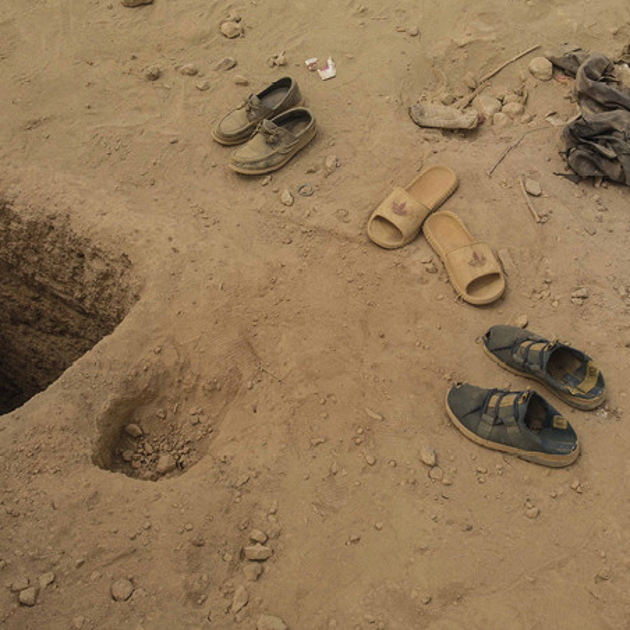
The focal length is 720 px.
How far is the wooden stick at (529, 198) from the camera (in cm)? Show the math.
Edge pixels: (520, 177), (539, 223)
Real size ≈ 24.1 cm
Size in the image = sqrt((539 - 520)^2 + (223 - 177)^2) = 50 px
Depth = focal length * real size / size in the image = 720 * 24.1 / 50 = 347.0 cm
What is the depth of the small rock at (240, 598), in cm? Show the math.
Edge pixels: (243, 585), (235, 615)
Real size ≈ 9.9 cm
Size in the image = sqrt((243 - 235)^2 + (615 - 585)^2) = 31 px
Depth = focal length * real size / size in the image = 720 * 9.9 / 31 = 229.9 cm
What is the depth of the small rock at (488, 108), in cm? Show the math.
Edge pixels: (478, 95), (497, 112)
Real size ≈ 14.2 cm
Size in the image = sqrt((497 - 478)^2 + (112 - 95)^2) = 25 px
Depth = focal length * real size / size in the image = 720 * 14.2 / 25 = 409.0 cm
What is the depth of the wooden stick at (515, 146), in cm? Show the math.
Edge pixels: (486, 175), (545, 125)
Real size ≈ 39.9 cm
Size in the image = sqrt((545 - 486)^2 + (175 - 125)^2) = 77 px
Depth = focal length * real size / size in the image = 720 * 39.9 / 77 = 373.1 cm
